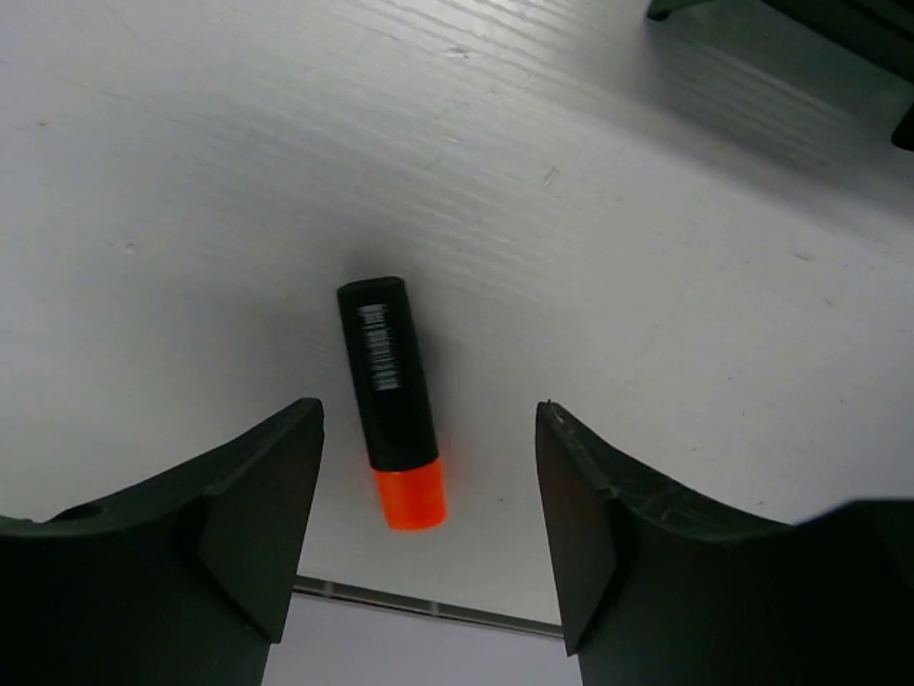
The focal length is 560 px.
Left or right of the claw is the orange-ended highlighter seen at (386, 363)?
left
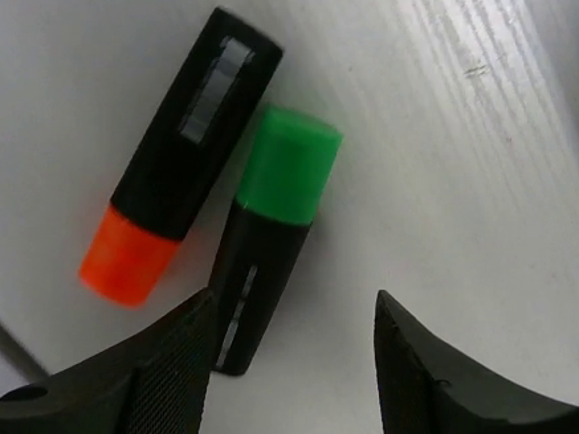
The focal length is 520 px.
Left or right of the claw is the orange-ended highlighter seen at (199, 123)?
left
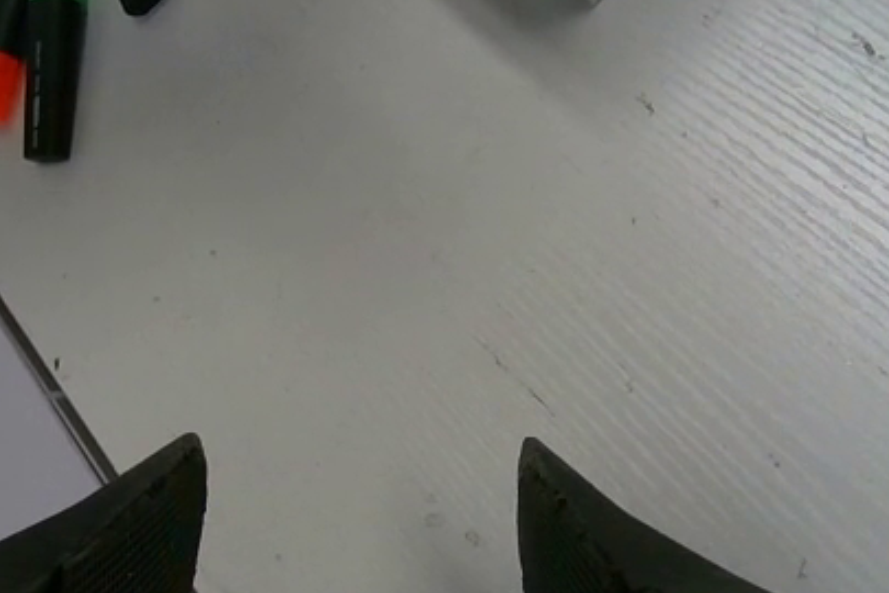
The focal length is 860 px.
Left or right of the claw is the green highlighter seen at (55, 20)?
left
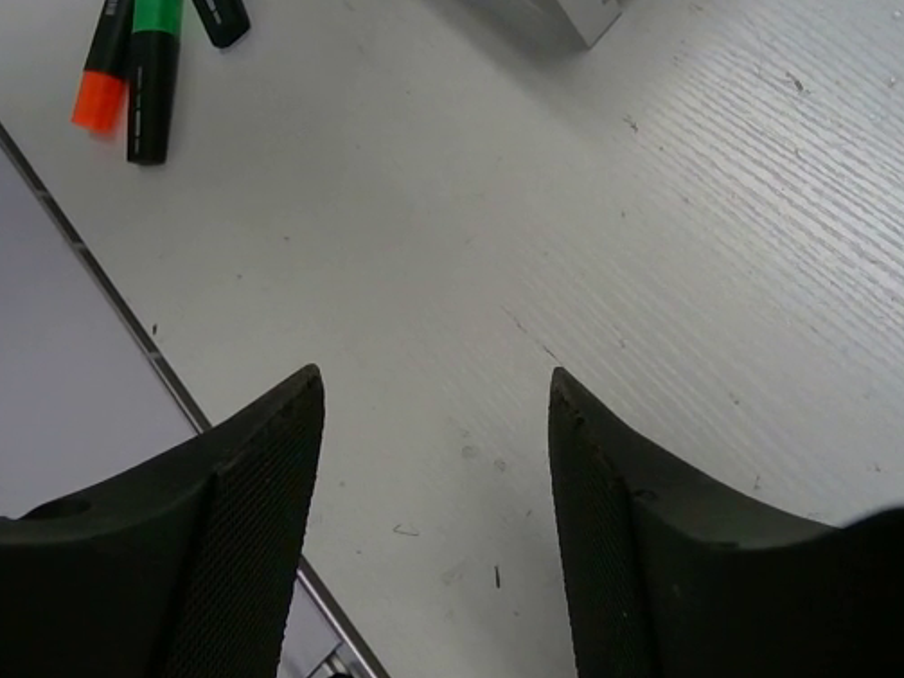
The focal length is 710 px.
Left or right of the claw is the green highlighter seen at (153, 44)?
left
